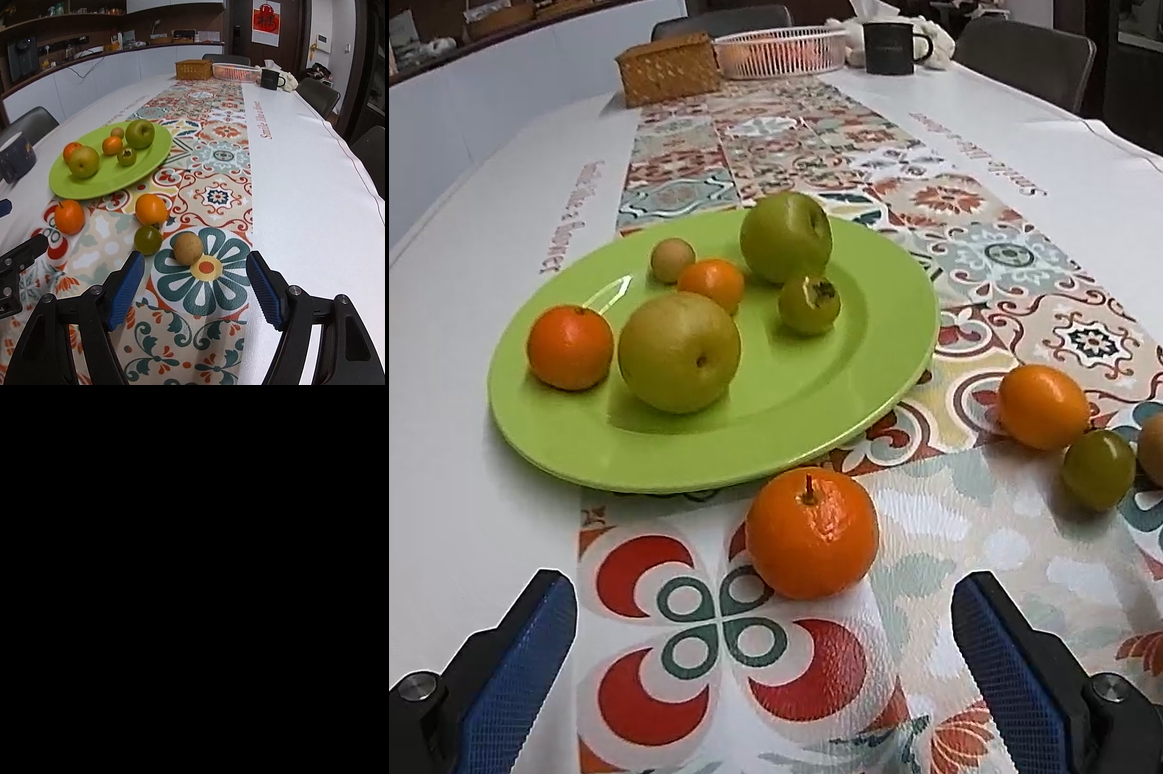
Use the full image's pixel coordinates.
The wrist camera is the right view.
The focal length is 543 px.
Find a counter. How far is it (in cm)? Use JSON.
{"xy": [435, 361], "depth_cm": 30.6}
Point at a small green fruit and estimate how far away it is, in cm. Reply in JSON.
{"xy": [1099, 468], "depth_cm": 16.2}
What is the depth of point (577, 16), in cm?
138.8
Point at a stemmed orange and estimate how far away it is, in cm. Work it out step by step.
Position in the image: (812, 532)
Opposite edges: (786, 471), (839, 594)
Size in pixels = √((839 - 786)² + (594 - 471)²) = 134 px
Physical size ≈ 4.0 cm
Depth = focal length · physical size / size in pixels = 543 · 4.0 / 134 = 16.2 cm
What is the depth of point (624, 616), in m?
0.17
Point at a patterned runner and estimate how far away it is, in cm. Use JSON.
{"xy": [1035, 255], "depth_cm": 30.2}
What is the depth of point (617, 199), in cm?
44.6
